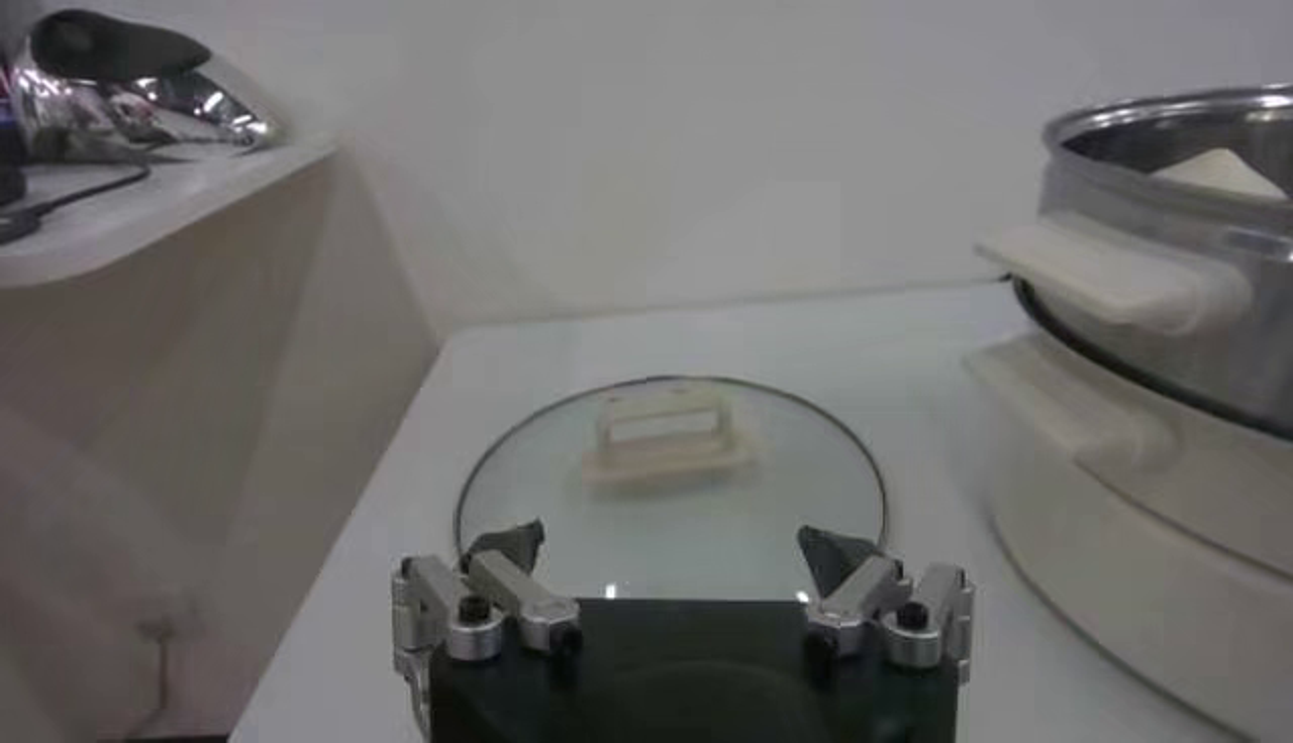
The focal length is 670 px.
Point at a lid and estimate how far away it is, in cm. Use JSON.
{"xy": [671, 473], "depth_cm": 46.0}
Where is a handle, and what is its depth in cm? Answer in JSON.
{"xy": [1128, 279], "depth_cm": 22.0}
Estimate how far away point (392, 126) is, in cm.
61.5
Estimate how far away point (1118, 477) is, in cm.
27.2
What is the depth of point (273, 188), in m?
0.642
